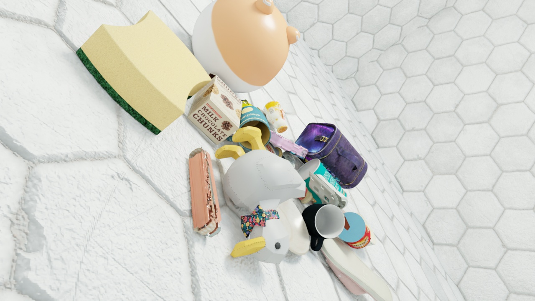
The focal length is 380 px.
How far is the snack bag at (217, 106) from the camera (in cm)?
93.7
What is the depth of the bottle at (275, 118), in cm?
126.7
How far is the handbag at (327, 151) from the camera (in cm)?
124.6
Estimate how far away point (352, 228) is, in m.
1.081
